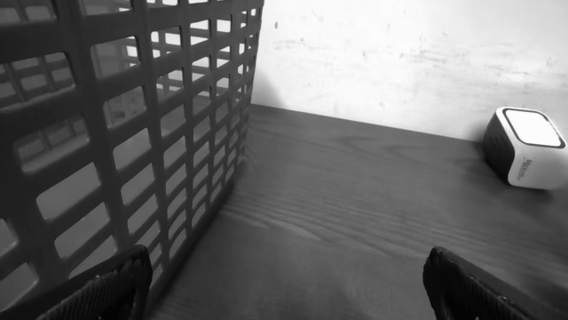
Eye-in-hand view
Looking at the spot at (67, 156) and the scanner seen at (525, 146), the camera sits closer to the spot at (67, 156).
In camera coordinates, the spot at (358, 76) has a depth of 553mm.
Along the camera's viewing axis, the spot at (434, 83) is 527mm out.
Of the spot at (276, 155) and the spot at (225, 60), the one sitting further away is the spot at (276, 155).
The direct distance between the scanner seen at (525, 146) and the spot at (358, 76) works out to 287mm.
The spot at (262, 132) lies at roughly 522mm from the camera.
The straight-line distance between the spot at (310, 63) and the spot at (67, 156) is 510mm.
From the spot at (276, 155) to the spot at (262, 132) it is 80mm.
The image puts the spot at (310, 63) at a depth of 564mm.
